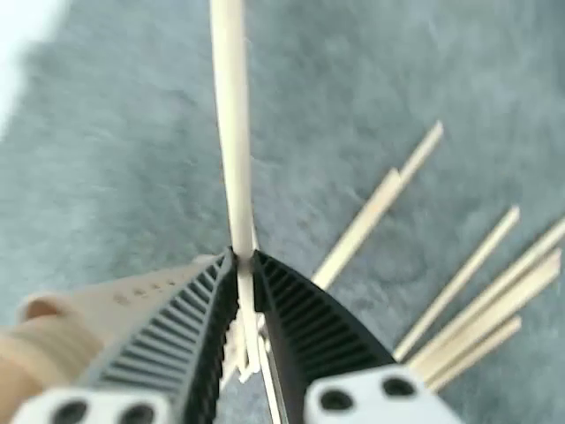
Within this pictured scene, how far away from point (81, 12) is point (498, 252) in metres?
0.359

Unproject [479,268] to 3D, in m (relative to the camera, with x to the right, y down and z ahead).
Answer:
(0.126, 0.034, 0.254)

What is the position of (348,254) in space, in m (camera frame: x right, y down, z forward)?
(0.047, 0.028, 0.277)

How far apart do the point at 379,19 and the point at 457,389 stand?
245mm

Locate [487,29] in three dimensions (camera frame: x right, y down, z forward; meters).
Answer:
(0.123, -0.110, 0.238)

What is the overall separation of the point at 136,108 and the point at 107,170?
58mm

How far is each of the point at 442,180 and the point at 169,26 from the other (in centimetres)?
22.8

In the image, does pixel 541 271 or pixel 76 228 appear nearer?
pixel 541 271

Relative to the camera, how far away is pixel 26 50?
13.42 inches

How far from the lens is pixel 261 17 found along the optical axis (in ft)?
0.910

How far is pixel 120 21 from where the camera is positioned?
0.315m

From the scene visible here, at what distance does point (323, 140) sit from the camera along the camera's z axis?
275 mm

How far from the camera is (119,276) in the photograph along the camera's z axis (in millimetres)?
335

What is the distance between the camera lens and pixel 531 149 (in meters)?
0.238

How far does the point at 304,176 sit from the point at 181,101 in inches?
4.47

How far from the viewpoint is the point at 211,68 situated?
0.298 m

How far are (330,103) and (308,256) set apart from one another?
10.7 cm

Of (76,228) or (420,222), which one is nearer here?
(420,222)

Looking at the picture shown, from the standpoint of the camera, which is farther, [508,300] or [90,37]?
[90,37]

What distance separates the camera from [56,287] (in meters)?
0.353

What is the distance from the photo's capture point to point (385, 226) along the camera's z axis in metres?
0.268
